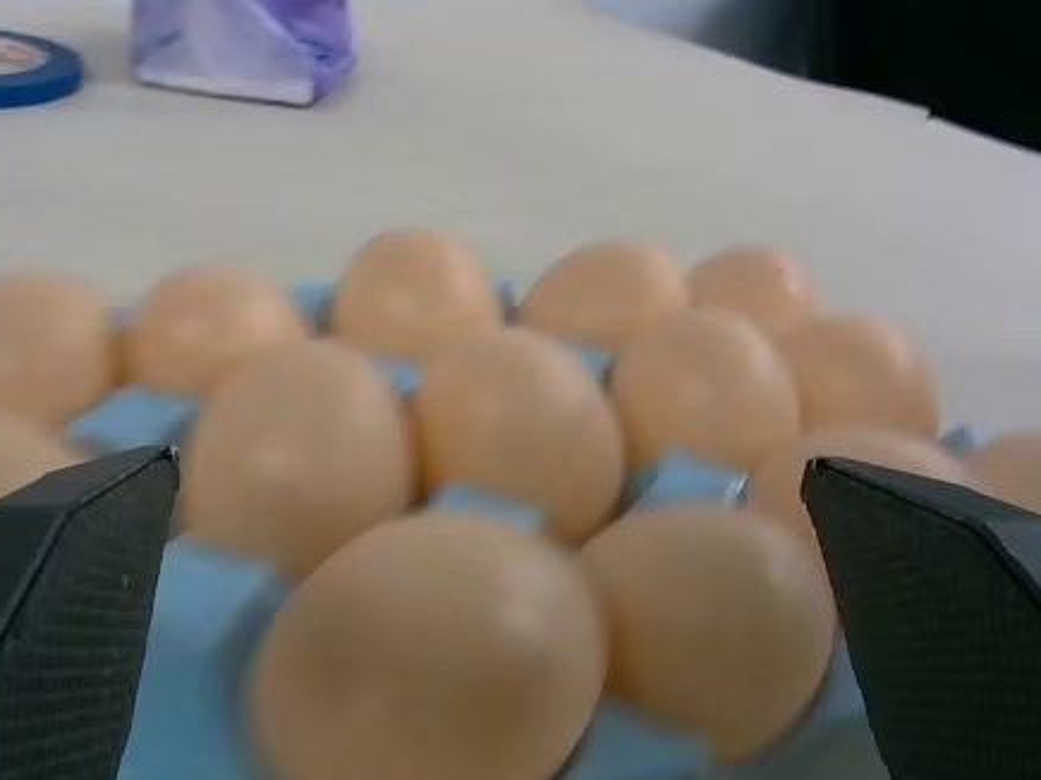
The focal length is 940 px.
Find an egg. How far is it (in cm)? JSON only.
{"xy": [424, 685], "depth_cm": 10.8}
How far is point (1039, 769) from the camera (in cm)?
6.6
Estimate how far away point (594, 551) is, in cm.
14.4
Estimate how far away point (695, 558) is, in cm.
13.7
